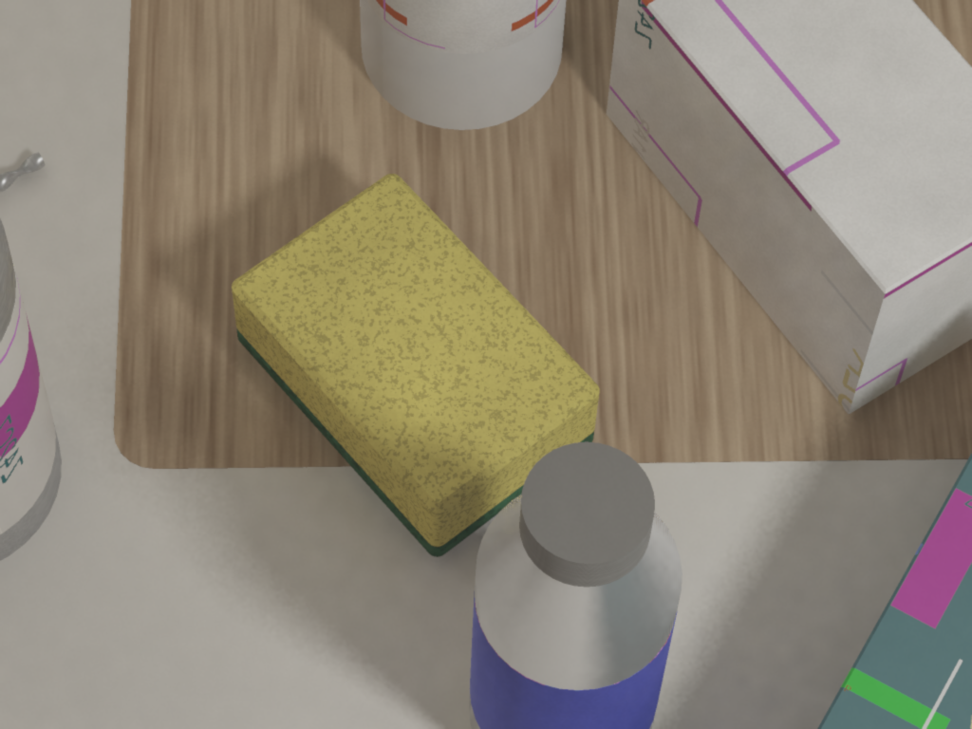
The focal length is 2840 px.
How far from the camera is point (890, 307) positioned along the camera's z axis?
741mm

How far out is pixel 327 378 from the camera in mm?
758

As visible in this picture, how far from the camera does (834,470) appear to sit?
0.785m

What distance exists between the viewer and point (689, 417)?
31.14 inches

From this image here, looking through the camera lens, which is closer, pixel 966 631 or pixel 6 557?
pixel 966 631

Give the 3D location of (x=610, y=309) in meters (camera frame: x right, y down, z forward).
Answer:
(0.035, -0.015, 0.806)

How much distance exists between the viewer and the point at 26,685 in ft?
2.462

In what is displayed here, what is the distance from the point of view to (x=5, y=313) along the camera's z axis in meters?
0.681

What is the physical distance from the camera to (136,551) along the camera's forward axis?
76.9cm

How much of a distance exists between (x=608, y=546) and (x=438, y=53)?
216 mm

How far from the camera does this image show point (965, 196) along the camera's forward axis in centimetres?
74.3

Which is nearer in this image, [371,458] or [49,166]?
[371,458]

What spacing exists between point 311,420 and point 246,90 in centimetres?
11.2

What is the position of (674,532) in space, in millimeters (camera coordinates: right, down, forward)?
(51, 46, 775)

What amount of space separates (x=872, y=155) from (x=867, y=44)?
3.5 centimetres

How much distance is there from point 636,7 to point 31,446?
0.664 feet

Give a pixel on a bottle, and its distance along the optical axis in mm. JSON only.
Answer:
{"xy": [574, 598], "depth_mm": 645}

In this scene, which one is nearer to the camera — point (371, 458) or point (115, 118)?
point (371, 458)
